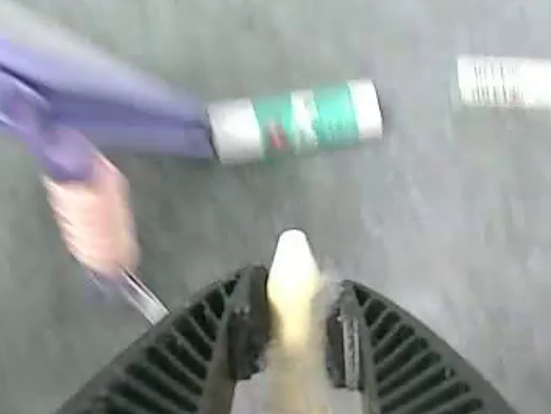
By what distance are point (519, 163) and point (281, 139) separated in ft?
0.404

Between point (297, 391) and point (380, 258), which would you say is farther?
point (380, 258)

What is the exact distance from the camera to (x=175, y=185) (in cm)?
33.9

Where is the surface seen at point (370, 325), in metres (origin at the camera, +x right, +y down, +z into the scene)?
(0.016, 0.020, 0.119)

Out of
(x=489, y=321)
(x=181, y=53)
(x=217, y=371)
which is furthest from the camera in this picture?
(x=181, y=53)

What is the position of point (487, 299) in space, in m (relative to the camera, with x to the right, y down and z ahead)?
(0.099, 0.043, 0.323)

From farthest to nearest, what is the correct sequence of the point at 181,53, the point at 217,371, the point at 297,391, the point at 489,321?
the point at 181,53 > the point at 489,321 > the point at 297,391 > the point at 217,371

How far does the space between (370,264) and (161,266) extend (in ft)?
0.312

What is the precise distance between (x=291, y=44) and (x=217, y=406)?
0.966 ft

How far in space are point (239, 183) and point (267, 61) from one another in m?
0.072

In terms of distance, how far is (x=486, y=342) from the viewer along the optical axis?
31.5 centimetres

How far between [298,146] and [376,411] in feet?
0.842

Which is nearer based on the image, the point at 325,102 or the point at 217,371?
the point at 217,371

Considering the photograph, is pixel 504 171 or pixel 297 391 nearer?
pixel 297 391

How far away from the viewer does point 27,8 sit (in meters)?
0.373

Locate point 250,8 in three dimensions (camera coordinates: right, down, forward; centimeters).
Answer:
(-1.3, -10.7, 38.1)

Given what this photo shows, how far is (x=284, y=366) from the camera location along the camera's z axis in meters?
0.130

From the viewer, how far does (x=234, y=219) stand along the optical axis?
1.095 ft

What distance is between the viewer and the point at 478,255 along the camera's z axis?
332 mm

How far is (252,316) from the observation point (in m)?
0.118

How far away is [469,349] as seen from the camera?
1.029ft

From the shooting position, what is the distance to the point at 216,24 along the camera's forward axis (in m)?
0.376
